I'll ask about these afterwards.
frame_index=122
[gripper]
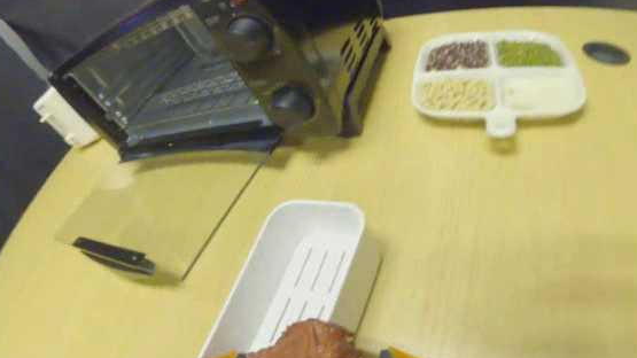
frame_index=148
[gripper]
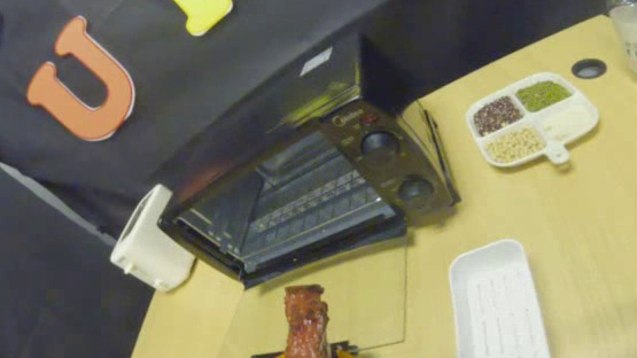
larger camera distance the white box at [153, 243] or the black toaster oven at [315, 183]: the white box
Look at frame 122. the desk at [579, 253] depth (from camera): 18.5 centimeters
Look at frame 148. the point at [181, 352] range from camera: 54.0 centimeters
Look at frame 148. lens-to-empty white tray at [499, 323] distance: 26.5 centimeters
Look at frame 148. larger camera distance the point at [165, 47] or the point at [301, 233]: the point at [165, 47]
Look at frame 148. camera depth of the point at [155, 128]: 79.4 centimeters
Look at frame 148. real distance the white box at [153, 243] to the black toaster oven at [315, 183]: 38.2 centimeters
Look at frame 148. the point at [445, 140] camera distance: 53.5 centimeters
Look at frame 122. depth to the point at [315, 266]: 24.7 centimeters
